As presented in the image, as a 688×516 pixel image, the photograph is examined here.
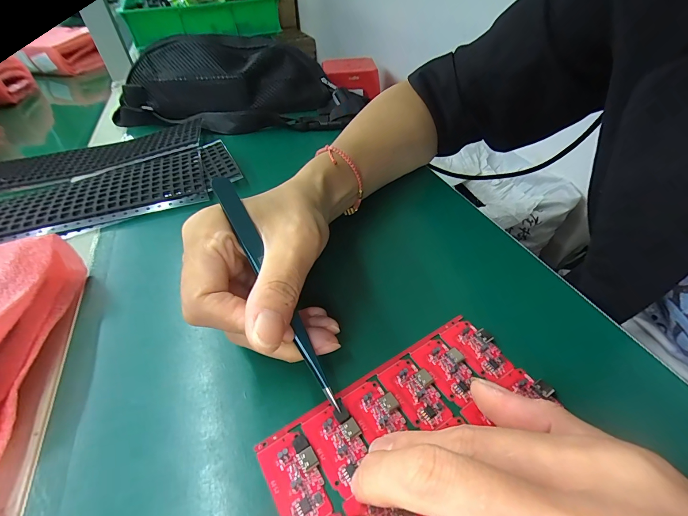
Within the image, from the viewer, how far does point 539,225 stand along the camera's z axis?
0.706m

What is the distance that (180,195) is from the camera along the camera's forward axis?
11.47 inches

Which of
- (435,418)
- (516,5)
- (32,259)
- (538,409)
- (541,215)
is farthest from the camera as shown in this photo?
(541,215)

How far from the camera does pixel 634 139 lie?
6.70 inches

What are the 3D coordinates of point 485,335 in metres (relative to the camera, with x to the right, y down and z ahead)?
(0.079, 0.044, 0.184)

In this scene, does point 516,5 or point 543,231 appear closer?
point 516,5

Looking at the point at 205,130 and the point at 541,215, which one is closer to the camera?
the point at 205,130

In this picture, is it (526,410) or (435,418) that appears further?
(435,418)

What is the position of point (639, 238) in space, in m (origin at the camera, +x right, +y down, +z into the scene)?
(0.165, -0.011, 0.185)

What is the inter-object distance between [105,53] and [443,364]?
2.322ft

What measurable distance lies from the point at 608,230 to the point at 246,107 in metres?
0.416

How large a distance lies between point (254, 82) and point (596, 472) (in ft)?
1.579

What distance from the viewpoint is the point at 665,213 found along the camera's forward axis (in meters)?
0.171

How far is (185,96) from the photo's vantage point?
431 millimetres

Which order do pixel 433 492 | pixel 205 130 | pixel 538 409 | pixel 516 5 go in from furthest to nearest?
pixel 205 130 → pixel 516 5 → pixel 538 409 → pixel 433 492

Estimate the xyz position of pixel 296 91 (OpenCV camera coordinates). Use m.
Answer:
(-0.063, -0.224, 0.443)

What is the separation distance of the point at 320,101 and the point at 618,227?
1.261ft

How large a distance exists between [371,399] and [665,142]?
193mm

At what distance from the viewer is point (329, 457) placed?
0.478ft

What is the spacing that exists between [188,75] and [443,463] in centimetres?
49.2

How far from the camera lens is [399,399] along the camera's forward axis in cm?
16.4

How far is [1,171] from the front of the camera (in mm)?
350

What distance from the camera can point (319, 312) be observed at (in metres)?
0.184
